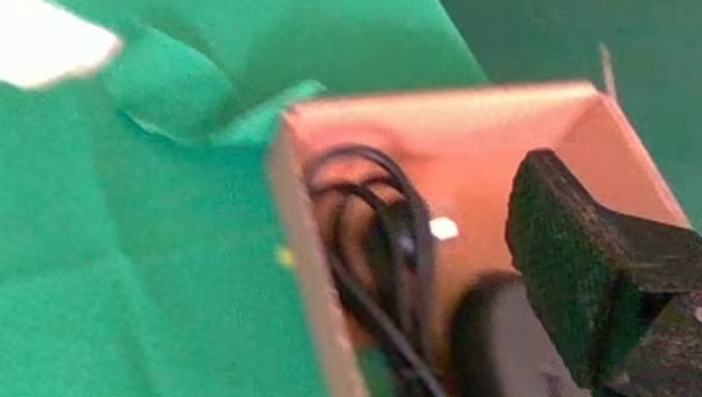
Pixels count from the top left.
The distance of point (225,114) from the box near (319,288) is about 11.9 cm.
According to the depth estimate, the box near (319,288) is 38.3 cm from the camera.
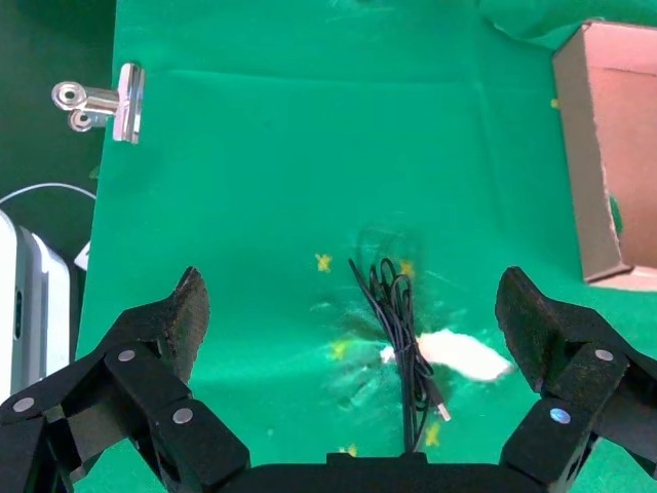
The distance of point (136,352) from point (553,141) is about 43.8 cm.
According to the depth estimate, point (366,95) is 41.2 cm from the camera.
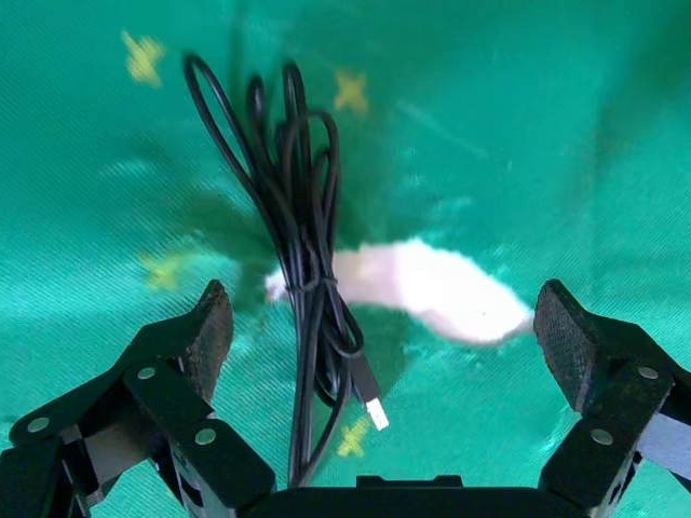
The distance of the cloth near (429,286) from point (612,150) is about 9.1 cm.
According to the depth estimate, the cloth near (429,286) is 17.7 cm from the camera.
